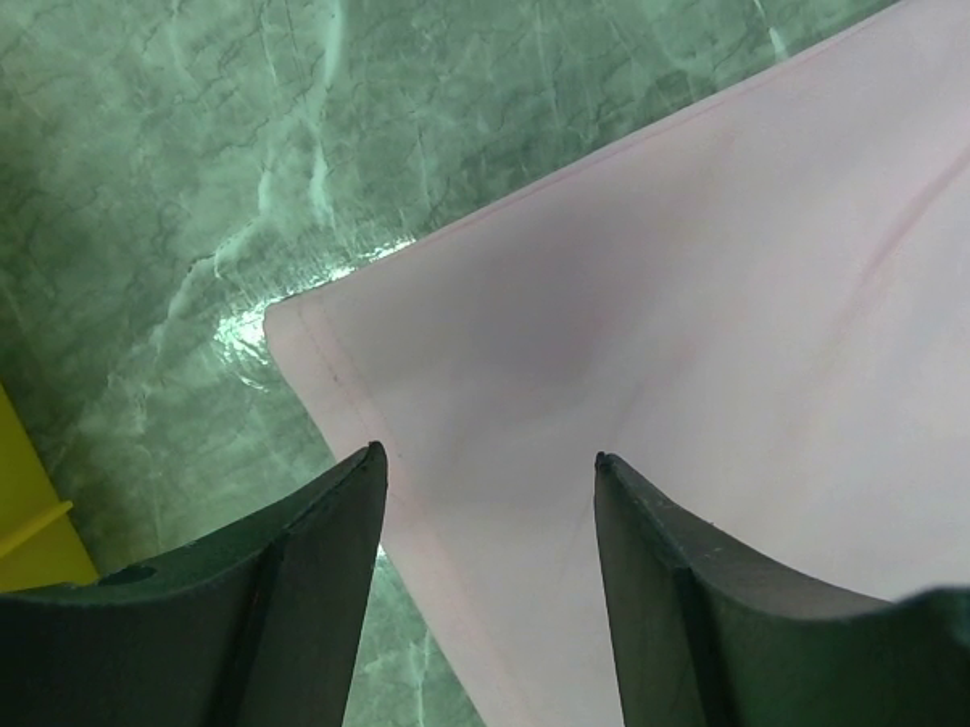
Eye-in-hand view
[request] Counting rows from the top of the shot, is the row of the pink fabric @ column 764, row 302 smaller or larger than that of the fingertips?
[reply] Smaller.
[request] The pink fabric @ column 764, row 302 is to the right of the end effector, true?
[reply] Yes
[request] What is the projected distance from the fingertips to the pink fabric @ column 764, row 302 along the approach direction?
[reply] 71 millimeters.
